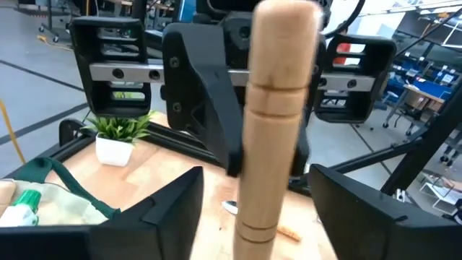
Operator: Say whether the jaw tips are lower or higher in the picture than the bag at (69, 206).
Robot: higher
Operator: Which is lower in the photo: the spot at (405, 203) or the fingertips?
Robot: the spot at (405, 203)
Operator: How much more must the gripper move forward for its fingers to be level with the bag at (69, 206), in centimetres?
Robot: 9.8
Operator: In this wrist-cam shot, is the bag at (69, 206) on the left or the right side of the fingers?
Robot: left
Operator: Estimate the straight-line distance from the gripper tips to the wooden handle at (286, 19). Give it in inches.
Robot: 2.8
